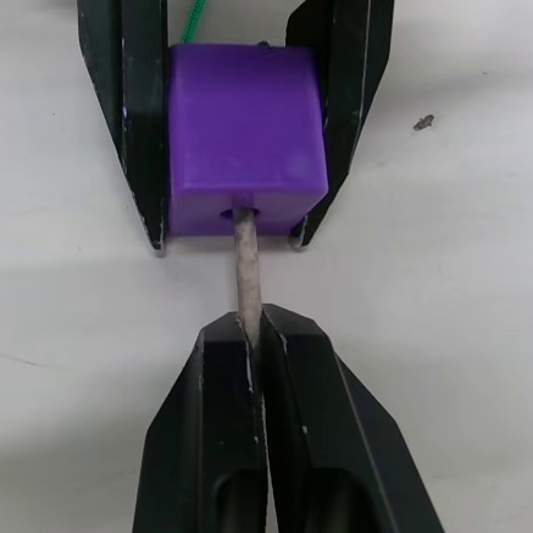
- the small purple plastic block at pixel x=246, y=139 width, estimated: 0.03 meters
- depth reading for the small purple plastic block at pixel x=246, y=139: 0.09 meters
